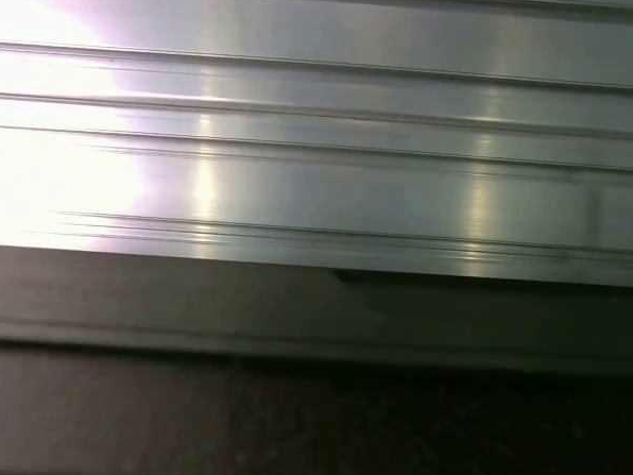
- camera range to the spot at pixel (x=5, y=197): 22 centimeters
- camera range to the spot at pixel (x=457, y=68): 20 centimeters
- camera range to the spot at pixel (x=91, y=30): 20 centimeters
- camera range to the spot at pixel (x=605, y=162): 21 centimeters
- camera range to the spot at pixel (x=39, y=154): 21 centimeters
- camera range to the spot at pixel (x=473, y=138): 21 centimeters
